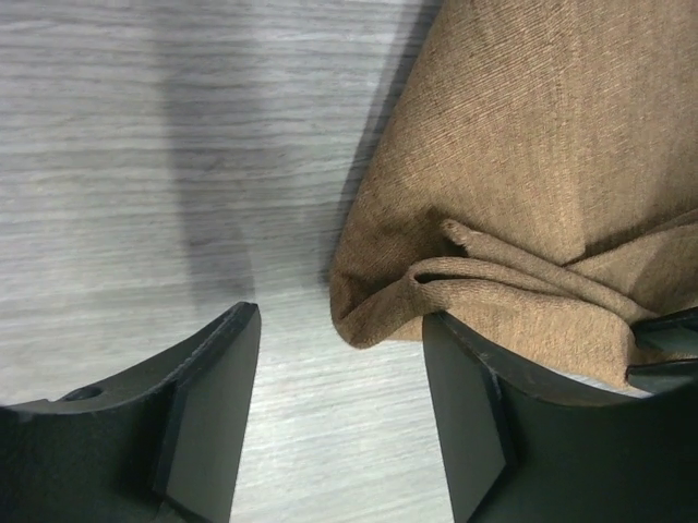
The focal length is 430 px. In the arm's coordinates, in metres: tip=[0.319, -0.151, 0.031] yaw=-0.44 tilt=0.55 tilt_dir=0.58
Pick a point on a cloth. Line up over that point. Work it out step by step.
Cloth: pixel (527, 202)
Going straight down, the gripper lands at: (334, 305)
Offset right in the image ≈ 0.080 m
Offset up in the image ≈ 0.032 m
Image right, in the arm's axes = (cos(yaw), sin(yaw)) = (cos(-0.44), sin(-0.44)) = (0.905, -0.426)
Image up, in the arm's axes = (-sin(yaw), cos(yaw)) = (0.426, 0.905)
Move = offset right × image right + offset up × image up = 0.080 × (0.905, -0.426) + 0.032 × (0.426, 0.905) = (0.086, -0.005) m
Target = tip + move = (0.319, -0.151) + (0.086, -0.005) = (0.405, -0.156) m
Distance to move = √(0.086² + (-0.005)²) = 0.086 m
Already lined up (within 0.02 m)? 0.086 ≥ 0.02, so no
